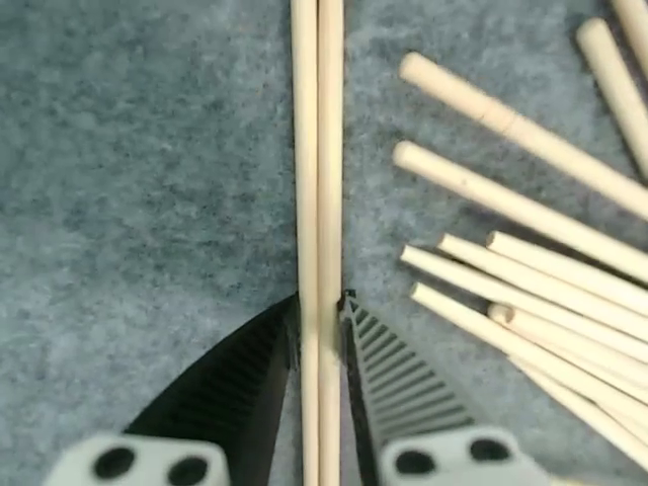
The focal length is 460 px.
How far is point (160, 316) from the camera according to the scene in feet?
0.410

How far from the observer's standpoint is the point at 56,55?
10.6cm

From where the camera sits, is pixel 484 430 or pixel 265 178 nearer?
pixel 484 430

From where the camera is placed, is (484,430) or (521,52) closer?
(484,430)

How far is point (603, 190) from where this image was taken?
10.5 cm

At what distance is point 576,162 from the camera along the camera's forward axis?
4.01 inches

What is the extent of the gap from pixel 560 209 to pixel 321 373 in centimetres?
7.2

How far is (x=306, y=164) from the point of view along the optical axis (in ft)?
0.349

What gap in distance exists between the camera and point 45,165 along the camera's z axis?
114mm

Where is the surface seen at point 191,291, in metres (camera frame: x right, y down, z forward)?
(-0.035, 0.013, 0.122)

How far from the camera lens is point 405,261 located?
0.114 m

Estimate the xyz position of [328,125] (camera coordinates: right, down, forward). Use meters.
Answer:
(0.001, -0.026, 0.104)

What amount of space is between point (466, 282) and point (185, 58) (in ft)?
0.276

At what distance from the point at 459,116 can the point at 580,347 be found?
0.211 feet

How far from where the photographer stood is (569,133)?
105 millimetres

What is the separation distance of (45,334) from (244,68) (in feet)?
0.304

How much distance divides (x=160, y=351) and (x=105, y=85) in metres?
0.071

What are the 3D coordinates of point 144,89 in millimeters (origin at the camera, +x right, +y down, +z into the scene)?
(-42, -35, 107)

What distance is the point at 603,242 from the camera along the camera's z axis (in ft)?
0.344

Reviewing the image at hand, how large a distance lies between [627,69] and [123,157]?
0.118m

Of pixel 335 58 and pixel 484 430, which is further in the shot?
pixel 335 58
